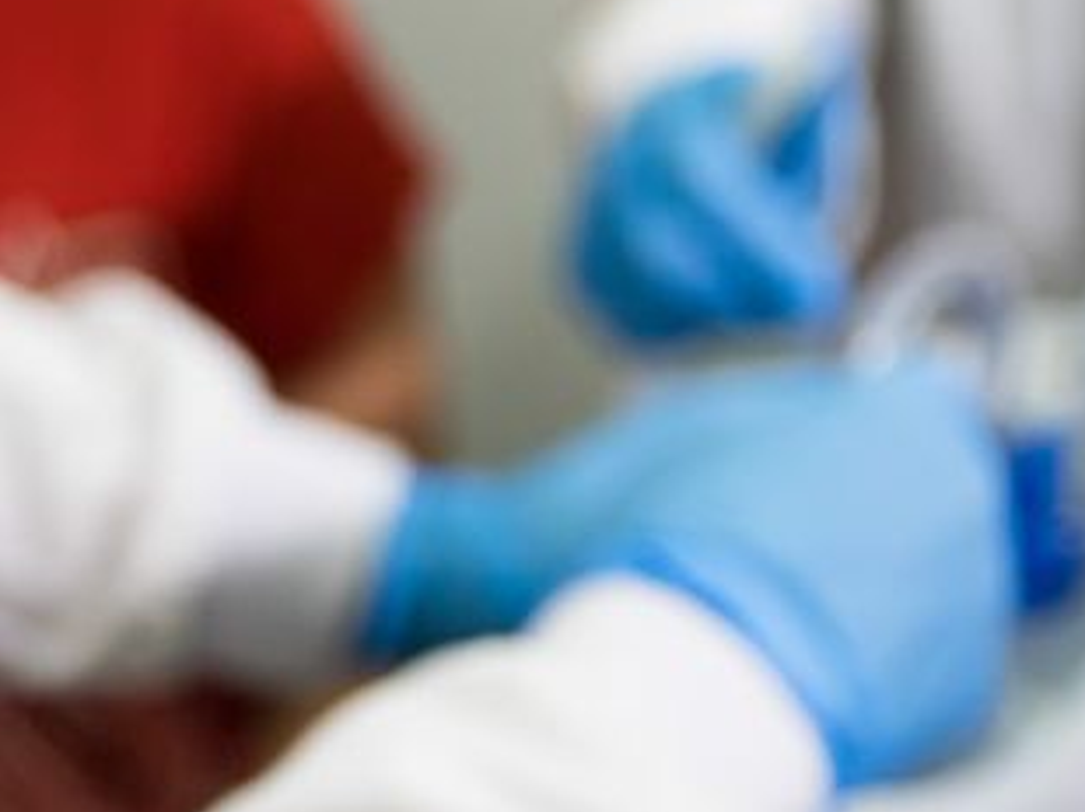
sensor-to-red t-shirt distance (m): 1.53
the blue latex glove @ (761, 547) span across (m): 0.12
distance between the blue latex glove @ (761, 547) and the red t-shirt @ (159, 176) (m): 0.60
